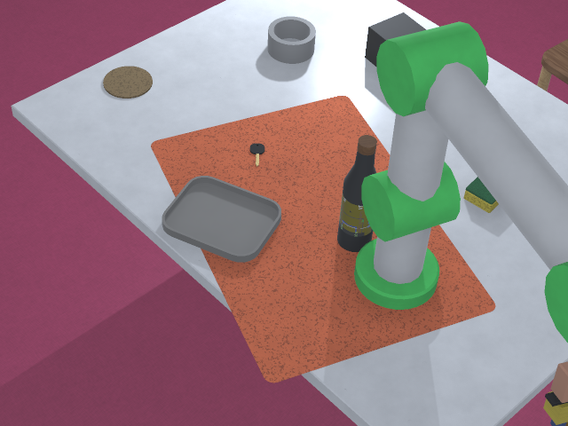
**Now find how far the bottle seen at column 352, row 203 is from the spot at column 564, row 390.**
Looks like 0.54 metres.

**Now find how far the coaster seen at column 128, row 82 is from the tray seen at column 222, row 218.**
Looks like 0.42 metres.

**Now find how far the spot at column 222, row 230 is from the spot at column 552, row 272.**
Looks like 0.72 metres.

